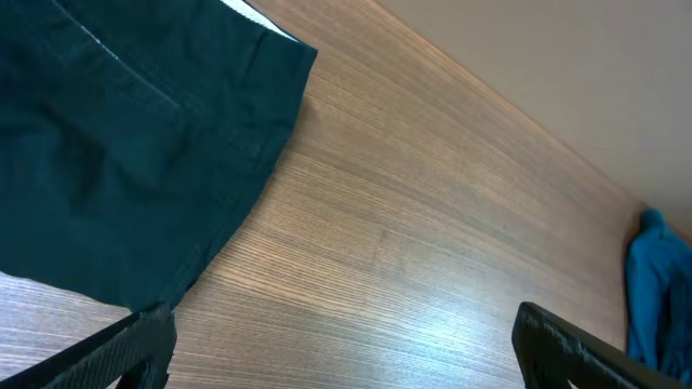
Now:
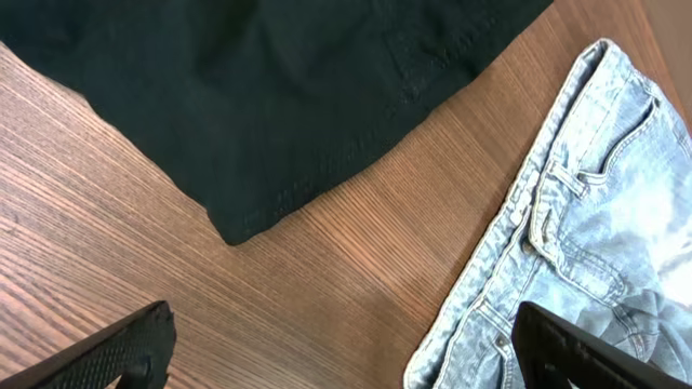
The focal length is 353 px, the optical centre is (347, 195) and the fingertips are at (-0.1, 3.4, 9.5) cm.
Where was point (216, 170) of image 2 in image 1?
[119, 273]
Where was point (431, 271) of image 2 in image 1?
[342, 277]
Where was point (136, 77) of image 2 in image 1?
[30, 235]
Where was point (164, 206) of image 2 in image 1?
[94, 322]
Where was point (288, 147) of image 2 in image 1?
[168, 234]
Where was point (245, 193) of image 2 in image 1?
[150, 281]
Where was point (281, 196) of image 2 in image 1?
[179, 270]
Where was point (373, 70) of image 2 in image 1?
[214, 155]
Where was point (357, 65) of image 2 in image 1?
[199, 156]
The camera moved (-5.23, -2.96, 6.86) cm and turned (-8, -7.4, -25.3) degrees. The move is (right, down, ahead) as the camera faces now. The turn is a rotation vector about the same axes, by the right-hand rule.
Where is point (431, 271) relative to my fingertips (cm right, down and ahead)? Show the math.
Match in image 1: (342, 277)
Lens distortion: small
Without the rotation = (342, 277) rotated by (8, 7.4, 25.3) degrees = (363, 228)
Parallax in x = 363 - 431 = -68 px
Pixels from centre = 363 - 347 = 16 px
Depth = (focal length * move right - pixels from centre * move ahead) / parallax = (353 * (-5.23) - 16 * 6.86) / (-68) = (-1846.19 - 109.76) / (-68) = -1955.95 / (-68) = 28.8 cm
Right of the camera = (x - centre x) * depth / focal length = (431 - 347) * 28.8 / 353 = 6.9 cm
Down from the camera = (y - centre y) * depth / focal length = (271 - 195) * 28.8 / 353 = 6.2 cm
From the fingertips = (right, down, depth) - fingertips = (6.9, 6.2, 28.8) - (-0.1, 3.4, 9.5) = (7.0, 2.8, 19.3) cm
Between the fingers? no
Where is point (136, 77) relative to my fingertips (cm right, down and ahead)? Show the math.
Match in image 1: (30, 235)
Lens distortion: small, but there's too little parallax to triangulate reliably
Depth: about 14.8 cm
Right of the camera: about -9.0 cm
Down from the camera: about -5.0 cm
From the fingertips = (right, down, depth) - fingertips = (-9.0, -5.0, 14.8) - (-0.1, 3.4, 9.5) = (-8.9, -8.4, 5.3) cm
Between the fingers? no
